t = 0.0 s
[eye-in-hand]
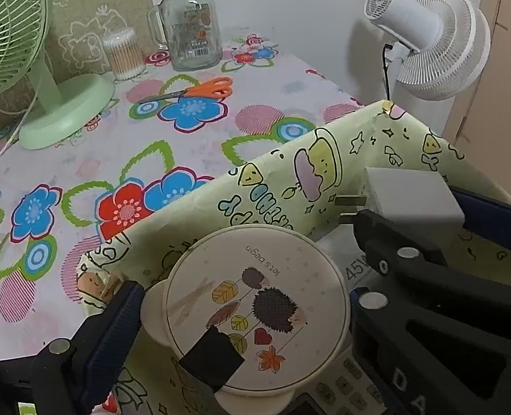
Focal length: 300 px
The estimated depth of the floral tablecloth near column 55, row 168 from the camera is 30.6 centimeters.
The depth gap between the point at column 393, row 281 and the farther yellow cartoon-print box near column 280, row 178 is 6.6 centimeters.
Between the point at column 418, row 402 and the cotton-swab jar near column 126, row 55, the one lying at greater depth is the cotton-swab jar near column 126, row 55.
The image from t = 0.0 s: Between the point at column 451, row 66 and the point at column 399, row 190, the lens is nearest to the point at column 399, row 190.
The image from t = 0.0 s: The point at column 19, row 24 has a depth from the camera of 19.0 centimeters.
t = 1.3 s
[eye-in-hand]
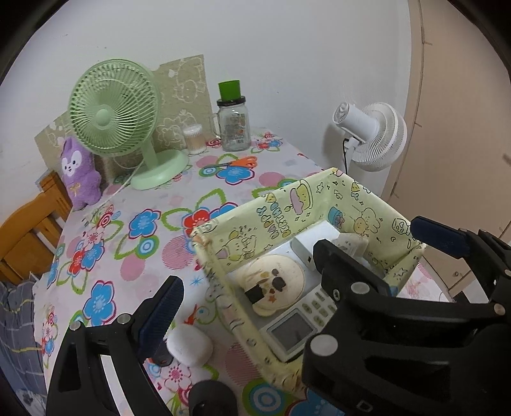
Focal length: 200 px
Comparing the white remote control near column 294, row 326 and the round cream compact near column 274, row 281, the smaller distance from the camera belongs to the white remote control.
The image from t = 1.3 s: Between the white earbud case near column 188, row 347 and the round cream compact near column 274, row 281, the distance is 12.5 centimeters.
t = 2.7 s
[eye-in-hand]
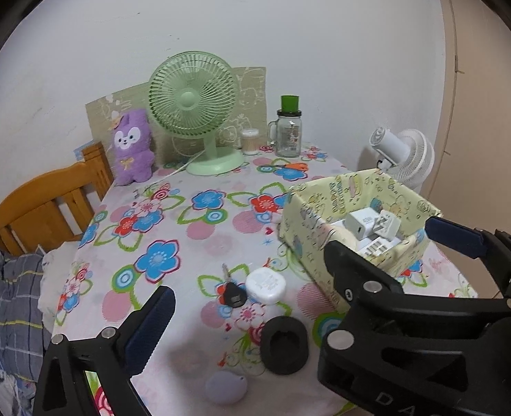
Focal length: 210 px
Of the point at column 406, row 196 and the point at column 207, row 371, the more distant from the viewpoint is the point at column 406, row 196.
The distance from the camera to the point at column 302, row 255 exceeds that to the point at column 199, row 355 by 8.9 centimeters.
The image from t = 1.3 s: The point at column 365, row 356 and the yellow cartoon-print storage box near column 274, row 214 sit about 18.6 centimeters from each other.
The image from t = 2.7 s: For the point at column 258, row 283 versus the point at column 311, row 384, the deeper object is the point at column 258, row 283.
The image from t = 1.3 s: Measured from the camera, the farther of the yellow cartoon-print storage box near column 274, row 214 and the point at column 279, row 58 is the point at column 279, row 58.
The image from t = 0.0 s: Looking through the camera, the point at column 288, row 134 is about 29.8 centimeters away.
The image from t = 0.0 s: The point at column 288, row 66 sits 39.0 centimeters from the camera.
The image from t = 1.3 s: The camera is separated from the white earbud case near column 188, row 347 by 17.1 centimeters.
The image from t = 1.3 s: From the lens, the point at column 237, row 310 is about 12.7 centimeters away.
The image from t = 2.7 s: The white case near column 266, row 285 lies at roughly 24.6 centimeters from the camera.
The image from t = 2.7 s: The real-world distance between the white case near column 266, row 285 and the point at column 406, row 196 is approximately 26.2 centimeters.
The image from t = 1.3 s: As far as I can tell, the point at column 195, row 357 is 16.4 centimeters from the camera.
